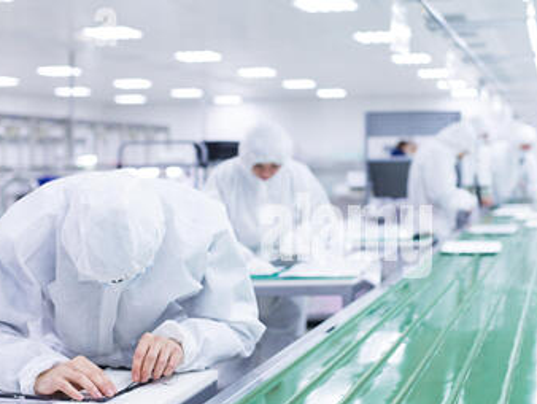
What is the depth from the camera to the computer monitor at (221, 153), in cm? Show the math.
Edges: (204, 145), (239, 145)
Actual size across the view ≈ 26.2 cm
Apparent size = 239 − 204 = 35 px
Focal length ≈ 760 px
Depth = focal length × actual size / apparent size = 760 × 26.2 / 35 = 568.9 cm
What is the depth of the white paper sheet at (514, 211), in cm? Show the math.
Edges: (491, 212), (532, 210)
Actual size across the view ≈ 35.1 cm
Apparent size = √((532 − 491)² + (212 − 210)²) = 41 px
Depth = focal length × actual size / apparent size = 760 × 35.1 / 41 = 650.6 cm
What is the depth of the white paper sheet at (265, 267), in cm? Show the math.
Edges: (248, 268), (278, 269)
Actual size across the view ≈ 12.5 cm
Apparent size = √((278 − 248)² + (269 − 268)²) = 30 px
Depth = focal length × actual size / apparent size = 760 × 12.5 / 30 = 316.7 cm
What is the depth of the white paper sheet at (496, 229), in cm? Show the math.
Edges: (467, 229), (518, 229)
Actual size across the view ≈ 32.8 cm
Apparent size = 518 − 467 = 51 px
Depth = focal length × actual size / apparent size = 760 × 32.8 / 51 = 488.8 cm
